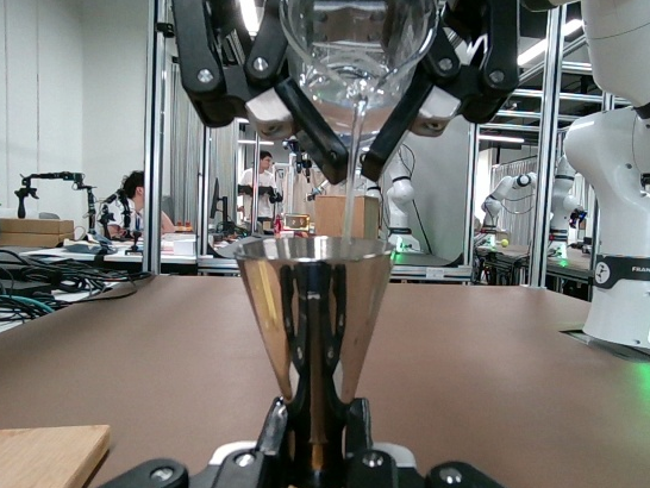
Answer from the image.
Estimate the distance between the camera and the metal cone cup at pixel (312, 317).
11.8 centimeters
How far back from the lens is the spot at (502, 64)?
21.3 centimeters
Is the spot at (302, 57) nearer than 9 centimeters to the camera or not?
no
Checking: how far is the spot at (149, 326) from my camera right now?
77.2 centimeters
